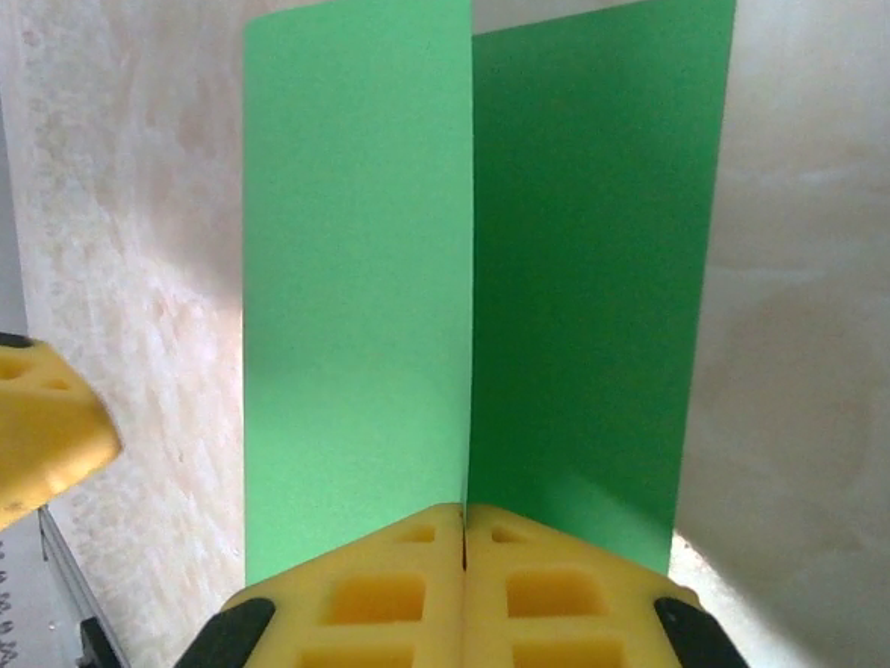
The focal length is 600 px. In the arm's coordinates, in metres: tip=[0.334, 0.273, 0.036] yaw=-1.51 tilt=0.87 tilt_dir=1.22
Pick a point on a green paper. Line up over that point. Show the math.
Green paper: pixel (600, 106)
Spot straight below the gripper: (558, 490)
Error right in the image ≈ 0.008 m
Error up in the image ≈ 0.067 m
Image right, in the arm's axes = (cos(yaw), sin(yaw)) = (cos(-1.51), sin(-1.51)) = (0.061, -0.998)
Image up, in the arm's axes = (-sin(yaw), cos(yaw)) = (0.998, 0.061)
Move = error right * image right + error up * image up = 0.008 * (0.061, -0.998) + 0.067 * (0.998, 0.061) = (0.067, -0.004) m
New position = tip + move = (0.334, 0.273) + (0.067, -0.004) = (0.401, 0.269) m
Length of the move = sqrt(0.067^2 + (-0.004)^2) = 0.067 m
Lined up to begin with (within 0.02 m)? 0.067 >= 0.02, so no
